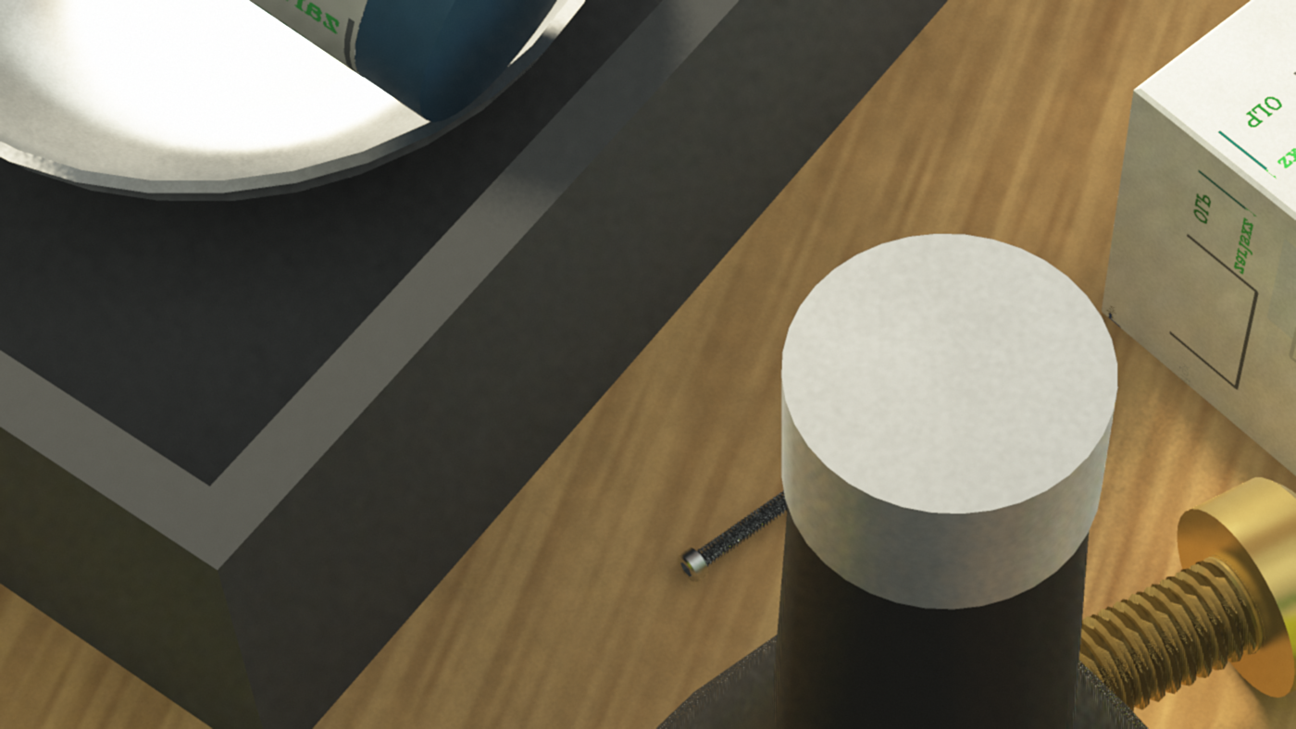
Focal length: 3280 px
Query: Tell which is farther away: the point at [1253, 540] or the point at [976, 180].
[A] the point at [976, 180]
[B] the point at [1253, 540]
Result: A
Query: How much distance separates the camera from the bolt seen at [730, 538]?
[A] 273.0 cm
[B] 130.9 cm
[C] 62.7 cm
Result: C
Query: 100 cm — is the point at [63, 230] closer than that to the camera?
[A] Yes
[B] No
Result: A
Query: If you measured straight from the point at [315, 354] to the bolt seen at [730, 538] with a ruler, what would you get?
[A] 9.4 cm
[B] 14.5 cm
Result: A
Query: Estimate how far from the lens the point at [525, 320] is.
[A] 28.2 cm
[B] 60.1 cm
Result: B
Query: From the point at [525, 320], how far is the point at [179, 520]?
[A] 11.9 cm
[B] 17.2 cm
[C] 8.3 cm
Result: C
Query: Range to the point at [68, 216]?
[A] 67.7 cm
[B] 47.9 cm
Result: A
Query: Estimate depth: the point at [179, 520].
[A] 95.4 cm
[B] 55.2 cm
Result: B
